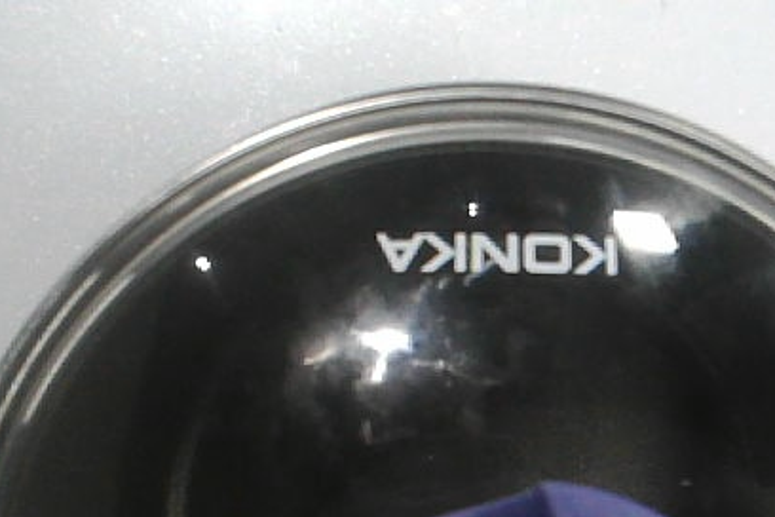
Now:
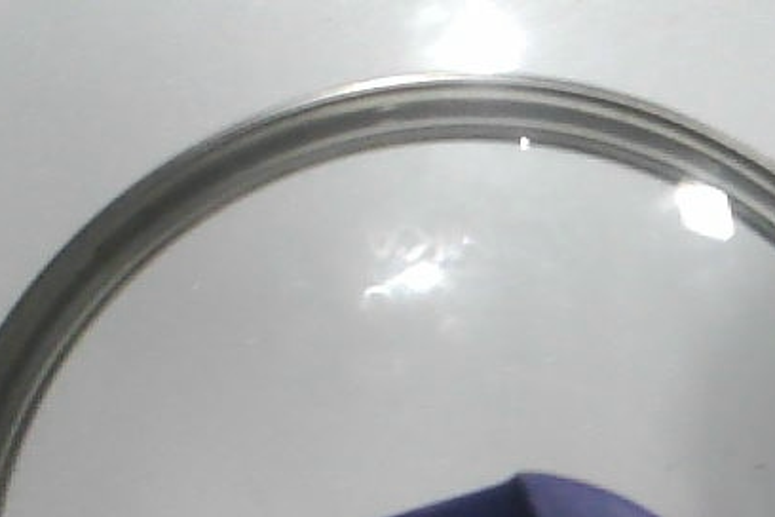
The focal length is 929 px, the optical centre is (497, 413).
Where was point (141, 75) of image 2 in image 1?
out of view
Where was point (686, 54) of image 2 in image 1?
out of view
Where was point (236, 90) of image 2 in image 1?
out of view
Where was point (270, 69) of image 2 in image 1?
out of view
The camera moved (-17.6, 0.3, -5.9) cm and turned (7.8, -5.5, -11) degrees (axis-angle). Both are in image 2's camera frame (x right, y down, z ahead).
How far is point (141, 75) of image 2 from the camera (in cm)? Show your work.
Same point in image 1: out of view, so can't triangulate
Depth ≈ 31.9 cm
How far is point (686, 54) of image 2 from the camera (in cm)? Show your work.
Same point in image 1: out of view, so can't triangulate
Depth ≈ 31.3 cm
